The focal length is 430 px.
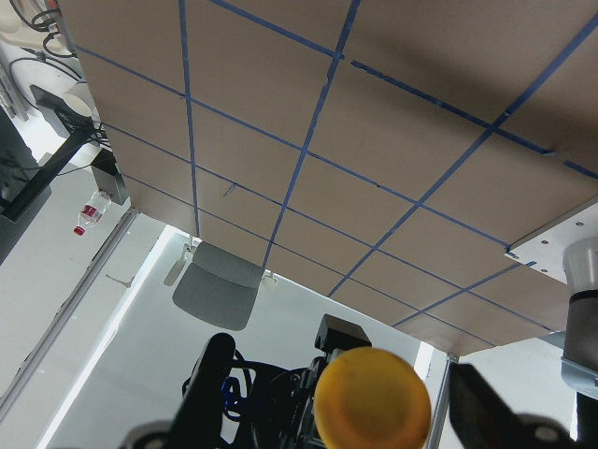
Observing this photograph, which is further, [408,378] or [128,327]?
[128,327]

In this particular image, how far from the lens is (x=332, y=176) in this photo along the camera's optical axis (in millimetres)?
855

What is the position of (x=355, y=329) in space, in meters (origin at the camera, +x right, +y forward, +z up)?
(0.033, 0.278, -0.070)

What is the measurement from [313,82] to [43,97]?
36.05 inches

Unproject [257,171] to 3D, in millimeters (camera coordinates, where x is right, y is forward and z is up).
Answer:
(-104, 950, 110)

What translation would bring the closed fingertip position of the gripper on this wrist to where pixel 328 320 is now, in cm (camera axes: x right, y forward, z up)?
(0.5, 12.1, -0.4)

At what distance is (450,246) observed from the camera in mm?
908

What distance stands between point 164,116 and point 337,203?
40.6cm

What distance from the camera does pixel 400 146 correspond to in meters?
0.710

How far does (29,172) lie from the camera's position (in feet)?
3.950

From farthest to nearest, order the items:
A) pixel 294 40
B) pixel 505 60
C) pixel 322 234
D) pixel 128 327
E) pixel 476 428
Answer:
1. pixel 128 327
2. pixel 322 234
3. pixel 294 40
4. pixel 505 60
5. pixel 476 428

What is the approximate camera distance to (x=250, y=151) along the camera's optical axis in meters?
0.890

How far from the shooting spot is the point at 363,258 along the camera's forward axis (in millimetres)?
1115

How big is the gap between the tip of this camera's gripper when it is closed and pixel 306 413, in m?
0.106

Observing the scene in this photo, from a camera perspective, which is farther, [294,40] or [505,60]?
[294,40]

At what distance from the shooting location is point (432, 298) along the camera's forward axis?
3.838 feet

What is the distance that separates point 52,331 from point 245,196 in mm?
729

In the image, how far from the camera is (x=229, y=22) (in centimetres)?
62.5

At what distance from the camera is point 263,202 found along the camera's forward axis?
106.3 cm

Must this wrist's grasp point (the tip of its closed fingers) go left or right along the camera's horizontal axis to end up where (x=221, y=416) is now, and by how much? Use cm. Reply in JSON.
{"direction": "left", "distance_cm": 3.3}

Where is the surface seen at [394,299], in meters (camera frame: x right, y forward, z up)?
(0.266, 1.272, -0.230)

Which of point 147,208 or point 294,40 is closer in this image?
point 294,40

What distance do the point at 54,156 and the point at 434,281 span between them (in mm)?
1064

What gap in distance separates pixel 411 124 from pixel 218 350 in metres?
0.475

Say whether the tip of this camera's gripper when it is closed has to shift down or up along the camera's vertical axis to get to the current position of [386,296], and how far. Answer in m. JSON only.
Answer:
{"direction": "down", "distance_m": 0.162}

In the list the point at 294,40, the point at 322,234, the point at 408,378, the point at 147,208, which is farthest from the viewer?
the point at 147,208

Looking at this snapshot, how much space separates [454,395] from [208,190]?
1.040 meters
